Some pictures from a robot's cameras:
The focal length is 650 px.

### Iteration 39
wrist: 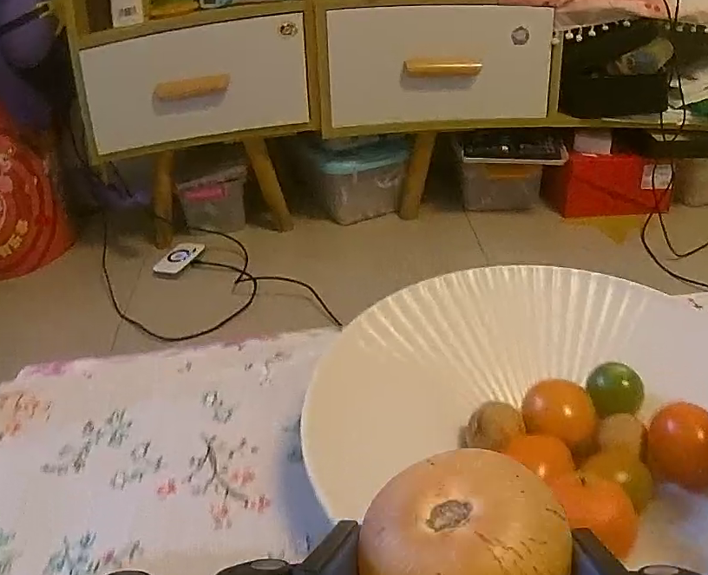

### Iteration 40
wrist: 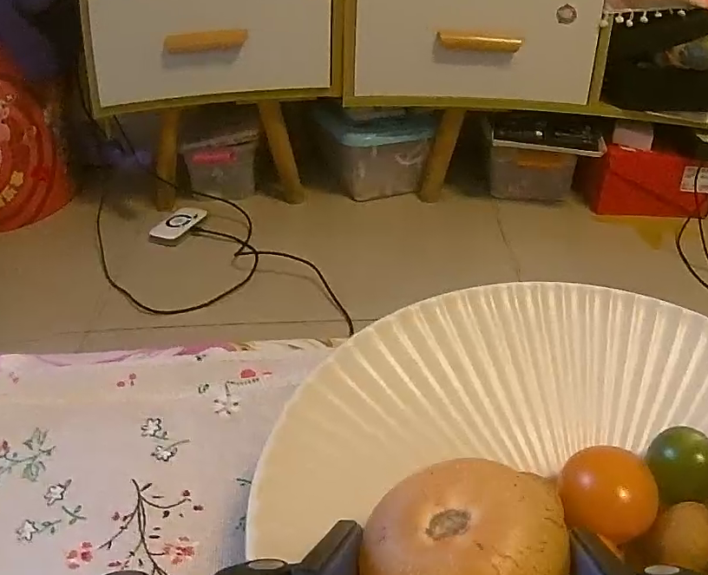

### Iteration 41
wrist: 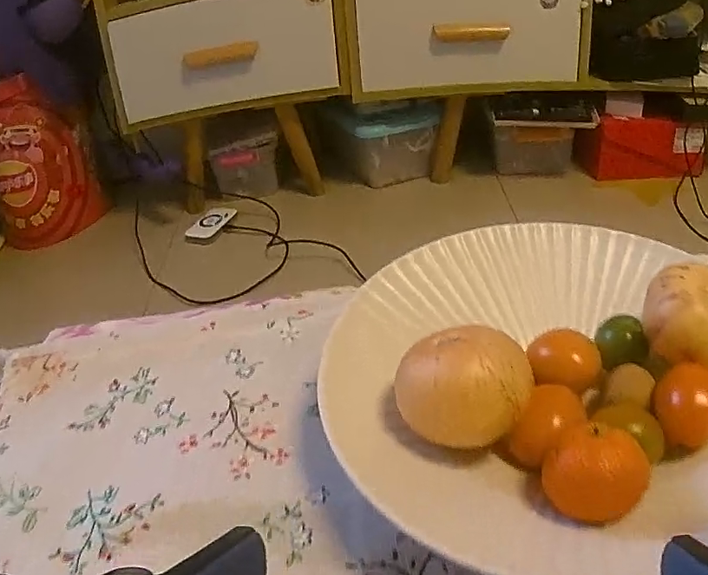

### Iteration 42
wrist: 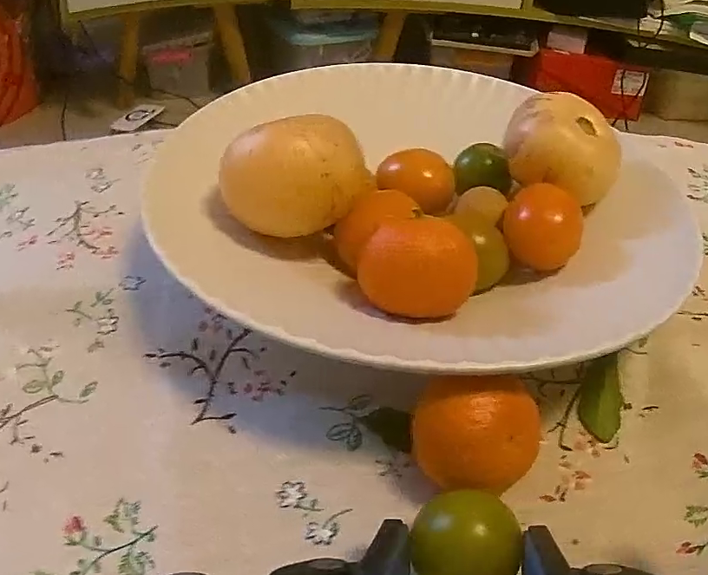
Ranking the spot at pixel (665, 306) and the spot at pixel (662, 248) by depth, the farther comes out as the spot at pixel (662, 248).
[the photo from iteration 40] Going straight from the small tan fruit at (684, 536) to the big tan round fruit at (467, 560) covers 87 mm.
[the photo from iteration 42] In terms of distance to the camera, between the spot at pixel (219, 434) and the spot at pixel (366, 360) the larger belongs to the spot at pixel (219, 434).
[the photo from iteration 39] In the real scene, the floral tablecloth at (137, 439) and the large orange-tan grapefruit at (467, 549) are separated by 220 mm, point to point.
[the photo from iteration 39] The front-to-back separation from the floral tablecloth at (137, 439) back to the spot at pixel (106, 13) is 645 mm.
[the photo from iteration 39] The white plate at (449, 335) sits 303 mm from the camera.
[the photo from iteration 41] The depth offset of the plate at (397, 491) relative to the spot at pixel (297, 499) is -37 mm.
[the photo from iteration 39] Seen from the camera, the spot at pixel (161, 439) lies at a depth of 295 mm.
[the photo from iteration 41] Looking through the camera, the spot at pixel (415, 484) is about 214 mm away.
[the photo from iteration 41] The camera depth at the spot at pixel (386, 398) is 254 mm.
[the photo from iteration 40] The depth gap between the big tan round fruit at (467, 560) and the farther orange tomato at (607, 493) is 54 mm.
